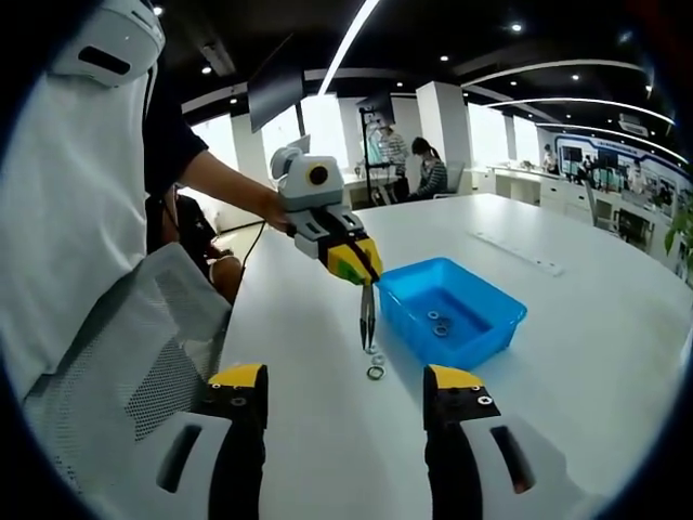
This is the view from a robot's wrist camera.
Can you tell how much farther the camera is from the surface at column 418, row 145 than from the surface at column 514, row 316? Answer in cm. No need to be exact. Just the number.
=> 186
Is the surface at column 392, row 458 nearer the camera than the surface at column 370, row 137 is? Answer yes or no.
=> Yes
Which one's further back, the surface at column 312, row 459 or the surface at column 247, row 313?
=> surface at column 247, row 313
